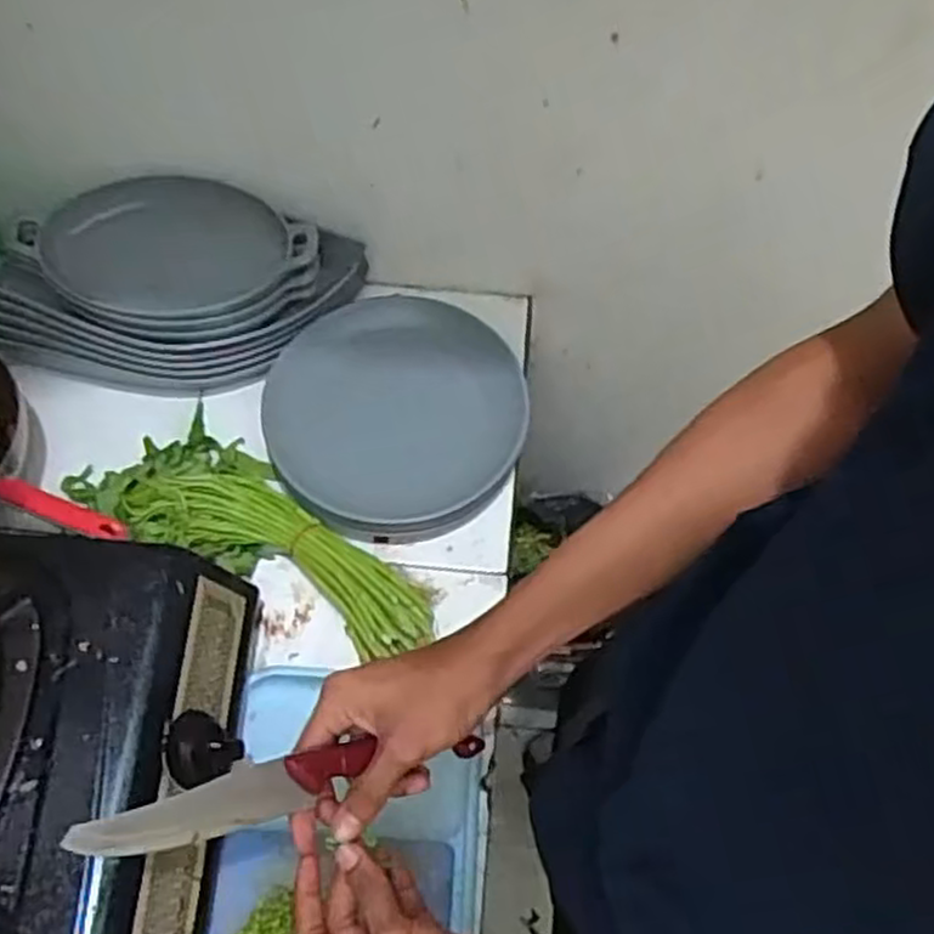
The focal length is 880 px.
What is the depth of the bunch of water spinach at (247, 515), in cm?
73.3
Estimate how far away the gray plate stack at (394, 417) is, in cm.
77.5
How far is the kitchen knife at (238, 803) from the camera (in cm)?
48.4
